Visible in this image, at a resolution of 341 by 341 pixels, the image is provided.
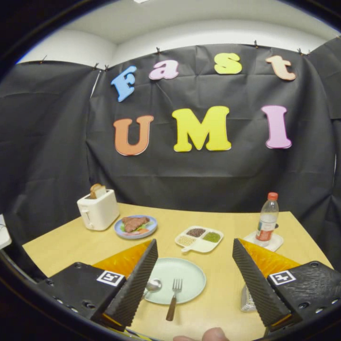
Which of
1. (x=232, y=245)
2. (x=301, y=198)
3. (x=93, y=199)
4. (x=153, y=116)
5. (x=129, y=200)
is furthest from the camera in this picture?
(x=129, y=200)

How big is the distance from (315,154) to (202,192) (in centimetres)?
77.9

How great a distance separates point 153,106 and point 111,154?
1.639 feet

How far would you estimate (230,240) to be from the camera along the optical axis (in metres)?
0.478

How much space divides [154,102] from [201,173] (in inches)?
25.82

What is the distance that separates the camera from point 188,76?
86.4 cm

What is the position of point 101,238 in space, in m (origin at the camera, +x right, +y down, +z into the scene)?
(-0.308, 0.318, 0.537)

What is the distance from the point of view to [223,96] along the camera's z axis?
2.642 ft

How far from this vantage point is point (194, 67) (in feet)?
2.753

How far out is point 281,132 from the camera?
69.8 cm

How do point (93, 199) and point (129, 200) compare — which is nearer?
point (93, 199)

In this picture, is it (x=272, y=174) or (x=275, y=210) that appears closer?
(x=275, y=210)

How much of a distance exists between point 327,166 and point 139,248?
3.425ft

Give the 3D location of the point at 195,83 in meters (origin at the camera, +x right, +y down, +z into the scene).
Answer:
(0.133, -0.667, 0.853)

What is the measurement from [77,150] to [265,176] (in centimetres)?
141.3

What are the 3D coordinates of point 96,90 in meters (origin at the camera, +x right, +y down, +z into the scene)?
(-0.766, -0.870, 1.139)

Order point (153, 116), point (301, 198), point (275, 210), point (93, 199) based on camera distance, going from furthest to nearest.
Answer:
point (153, 116) > point (301, 198) > point (93, 199) > point (275, 210)

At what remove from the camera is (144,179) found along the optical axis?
1.031m

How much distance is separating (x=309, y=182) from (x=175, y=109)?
1.009m

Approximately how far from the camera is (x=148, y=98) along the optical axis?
980 millimetres

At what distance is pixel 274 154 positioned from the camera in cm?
73.8

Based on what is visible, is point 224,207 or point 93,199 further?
point 224,207

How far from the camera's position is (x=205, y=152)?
2.904ft
